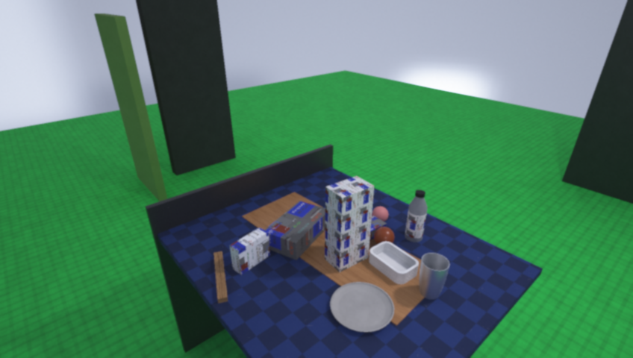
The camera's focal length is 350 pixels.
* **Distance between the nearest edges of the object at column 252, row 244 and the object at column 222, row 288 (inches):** 1.0
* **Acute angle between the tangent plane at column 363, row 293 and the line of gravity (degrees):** 89
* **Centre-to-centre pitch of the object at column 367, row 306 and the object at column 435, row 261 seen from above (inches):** 7.7
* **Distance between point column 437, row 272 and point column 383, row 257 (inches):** 8.5
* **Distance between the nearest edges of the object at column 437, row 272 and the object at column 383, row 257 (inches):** 1.2
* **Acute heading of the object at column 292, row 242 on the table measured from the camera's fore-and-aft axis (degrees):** 30
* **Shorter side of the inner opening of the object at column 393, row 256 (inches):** 2.8
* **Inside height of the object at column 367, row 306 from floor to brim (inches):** 0.3
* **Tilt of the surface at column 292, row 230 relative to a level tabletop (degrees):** 0
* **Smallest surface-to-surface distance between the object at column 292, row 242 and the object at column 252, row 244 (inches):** 0.5
